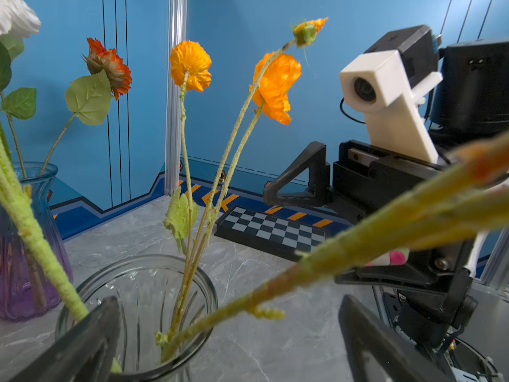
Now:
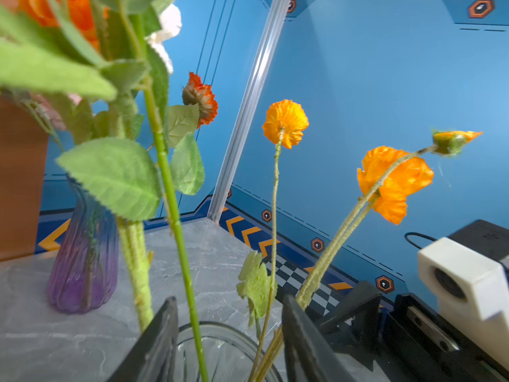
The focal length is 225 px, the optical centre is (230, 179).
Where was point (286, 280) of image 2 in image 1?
[246, 225]
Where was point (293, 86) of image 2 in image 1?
[215, 39]
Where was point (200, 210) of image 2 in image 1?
[155, 190]
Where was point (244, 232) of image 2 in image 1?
[204, 198]
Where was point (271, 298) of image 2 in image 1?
[192, 220]
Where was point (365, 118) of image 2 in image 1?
hidden
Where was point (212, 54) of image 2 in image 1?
[116, 19]
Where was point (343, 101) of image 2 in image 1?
[263, 44]
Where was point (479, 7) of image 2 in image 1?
out of view
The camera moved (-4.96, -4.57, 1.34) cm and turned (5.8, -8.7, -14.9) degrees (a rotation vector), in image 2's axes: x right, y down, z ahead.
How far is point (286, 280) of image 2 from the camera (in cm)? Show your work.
In image 1: (246, 225)
Lens distortion: small, but non-square pixels can throw off triangulation
Estimated depth ≈ 61.2 cm
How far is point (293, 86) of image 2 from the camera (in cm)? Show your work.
In image 1: (215, 39)
Lens distortion: small, but non-square pixels can throw off triangulation
Estimated depth ≈ 78.2 cm
